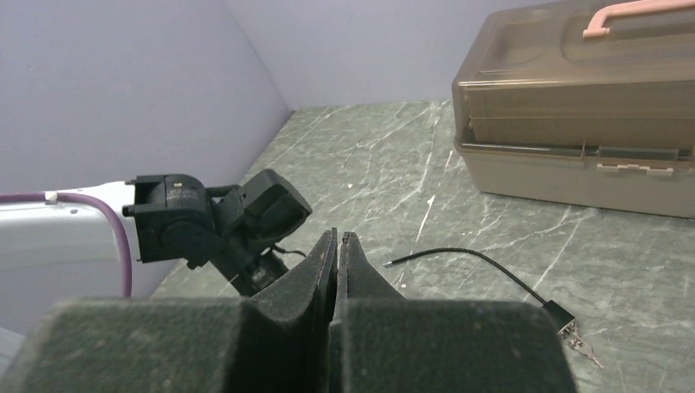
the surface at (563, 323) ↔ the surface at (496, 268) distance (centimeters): 10.9
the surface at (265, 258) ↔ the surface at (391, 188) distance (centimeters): 34.4
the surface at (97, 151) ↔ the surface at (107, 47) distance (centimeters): 19.5
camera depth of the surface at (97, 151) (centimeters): 65.7
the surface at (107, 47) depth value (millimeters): 656
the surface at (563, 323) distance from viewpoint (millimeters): 396
